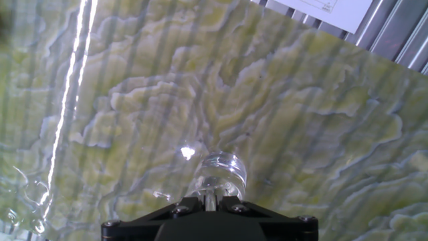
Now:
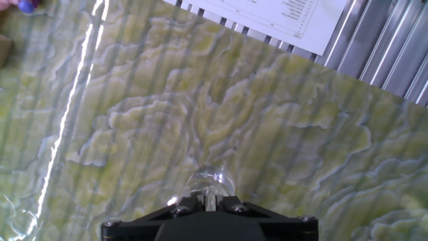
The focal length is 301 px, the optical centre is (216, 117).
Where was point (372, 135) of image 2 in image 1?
[403, 125]
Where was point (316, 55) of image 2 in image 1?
[347, 33]
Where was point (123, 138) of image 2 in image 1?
[127, 120]
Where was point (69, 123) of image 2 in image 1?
[69, 103]
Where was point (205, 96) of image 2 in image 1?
[215, 78]
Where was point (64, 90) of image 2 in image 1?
[60, 68]
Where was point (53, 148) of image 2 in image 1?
[56, 129]
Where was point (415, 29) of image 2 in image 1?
out of view
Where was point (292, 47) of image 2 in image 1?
[319, 22]
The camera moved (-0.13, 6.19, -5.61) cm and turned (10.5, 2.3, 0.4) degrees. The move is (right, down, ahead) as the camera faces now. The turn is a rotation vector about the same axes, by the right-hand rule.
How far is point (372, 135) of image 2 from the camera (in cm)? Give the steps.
Match in image 1: (403, 125)
Lens distortion: small
With the camera's turn undone = (403, 125) rotated by (-10.5, -2.3, -0.4) degrees = (391, 179)
Shift in y = 179 − 135 = 44 px
Pixels from centre = 179 − 117 = 62 px
Depth = (focal length × move down − pixels from centre × move ahead) ÷ shift = (301 × 6.19 − 62 × (-5.61)) ÷ 44 = (1863.19 − (-347.82)) ÷ 44 = 2211.01 ÷ 44 = 50.3 cm
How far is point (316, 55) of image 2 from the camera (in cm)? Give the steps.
Match in image 1: (347, 33)
Lens distortion: small
With the camera's turn undone = (347, 33) rotated by (-10.5, -2.3, -0.4) degrees = (328, 90)
Shift in y = 90 − 55 = 35 px
Pixels from centre = 90 − 117 = -27 px
Depth = (focal length × move down − pixels from centre × move ahead) ÷ shift = (301 × 6.19 − (-27) × (-5.61)) ÷ 35 = (1863.19 − 151.47) ÷ 35 = 1711.72 ÷ 35 = 48.9 cm
